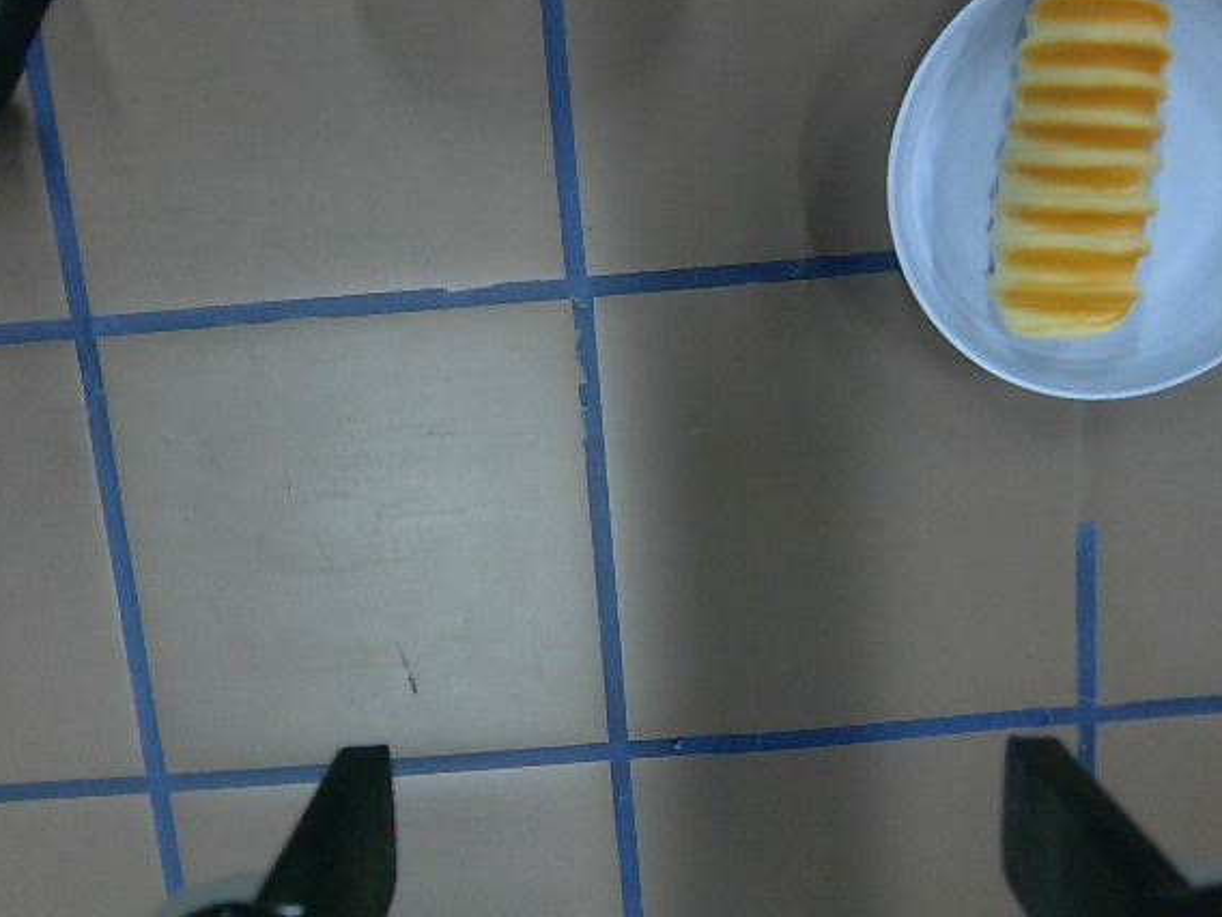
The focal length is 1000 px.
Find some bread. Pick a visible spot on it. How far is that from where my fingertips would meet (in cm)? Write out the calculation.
Where the fingertips would meet: at (691, 761), depth ≈ 16.0 cm
Bread: at (1081, 160), depth ≈ 42.1 cm
Ahead = object depth - fingertip depth = 42.1 - 16.0 = 26.1 cm
Right of the fingertips ≈ 18.4 cm
Down from the fingertips ≈ -15.9 cm
Distance = √(ahead² + right² + down²) = √(26.1² + 18.4² + (-15.9)²) = 35.7 cm
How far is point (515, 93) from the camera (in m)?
0.461
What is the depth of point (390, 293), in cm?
47.8
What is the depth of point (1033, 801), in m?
0.135
